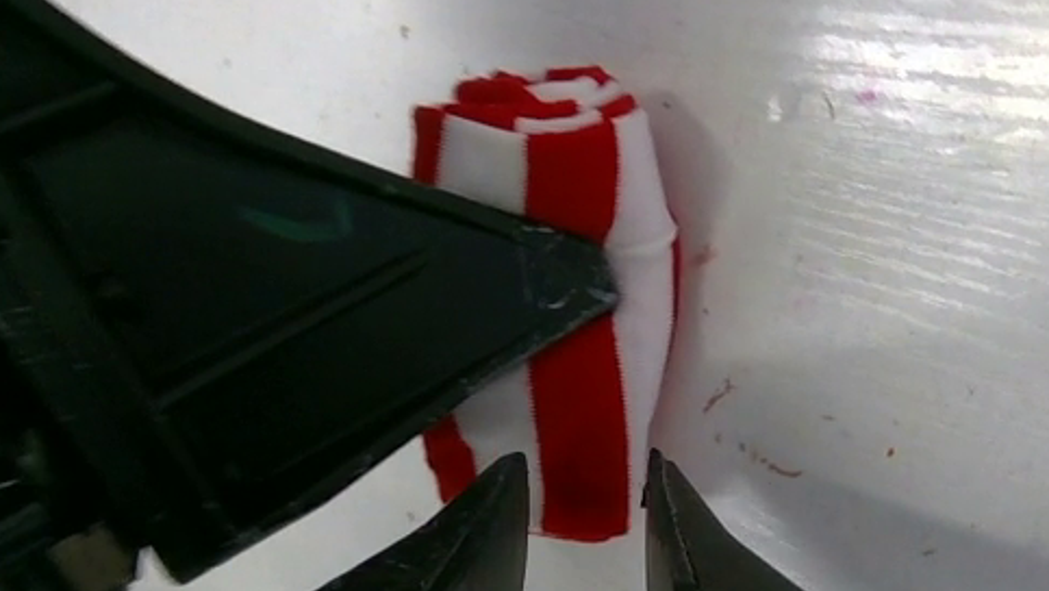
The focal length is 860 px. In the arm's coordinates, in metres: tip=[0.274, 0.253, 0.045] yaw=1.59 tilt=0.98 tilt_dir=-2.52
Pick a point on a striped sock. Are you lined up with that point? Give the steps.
Striped sock: at (602, 227)
Where the gripper would land, going straight down: (690, 450)
Error right in the image ≈ 0.001 m
Error up in the image ≈ 0.044 m
Image right, in the arm's axes = (cos(yaw), sin(yaw)) = (cos(1.59), sin(1.59)) = (-0.019, 1.000)
Image up, in the arm's axes = (-sin(yaw), cos(yaw)) = (-1.000, -0.019)
Move = error right · image right + error up · image up = 0.001 · (-0.019, 1.000) + 0.044 · (-1.000, -0.019) = (-0.044, 0.000) m
New position = tip + move = (0.274, 0.253) + (-0.044, 0.000) = (0.230, 0.253) m
Distance to move = √((-0.044)² + 0.000²) = 0.044 m
Lined up (within 0.02 m)? 0.044 ≥ 0.02, so no
